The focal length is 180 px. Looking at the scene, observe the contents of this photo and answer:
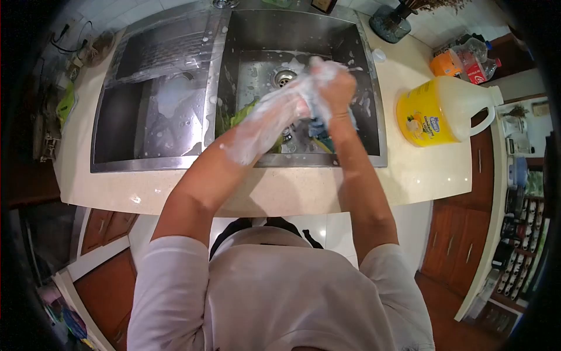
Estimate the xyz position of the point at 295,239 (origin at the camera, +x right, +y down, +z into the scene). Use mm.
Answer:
(27, 140, 389)

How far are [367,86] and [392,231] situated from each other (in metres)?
0.35

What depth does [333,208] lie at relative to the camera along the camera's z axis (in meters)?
0.36

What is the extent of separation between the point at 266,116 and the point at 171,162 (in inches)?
19.86

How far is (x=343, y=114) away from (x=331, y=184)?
147 mm

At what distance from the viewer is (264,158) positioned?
1.111ft

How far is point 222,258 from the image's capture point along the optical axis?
0.679 feet

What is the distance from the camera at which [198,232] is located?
191 mm

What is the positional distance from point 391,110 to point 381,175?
16.9 centimetres

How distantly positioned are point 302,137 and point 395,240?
39.4 centimetres

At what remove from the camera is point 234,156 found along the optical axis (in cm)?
23.7

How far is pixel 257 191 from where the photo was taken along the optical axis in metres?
0.34

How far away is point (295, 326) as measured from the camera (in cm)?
14.0

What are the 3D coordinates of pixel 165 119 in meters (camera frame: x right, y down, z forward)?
(-0.401, -0.196, 0.499)

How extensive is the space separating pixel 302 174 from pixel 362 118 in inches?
9.45

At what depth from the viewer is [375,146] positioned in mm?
383

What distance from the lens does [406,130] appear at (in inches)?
14.10

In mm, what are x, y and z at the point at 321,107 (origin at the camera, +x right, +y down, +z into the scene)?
(68, -120, 292)
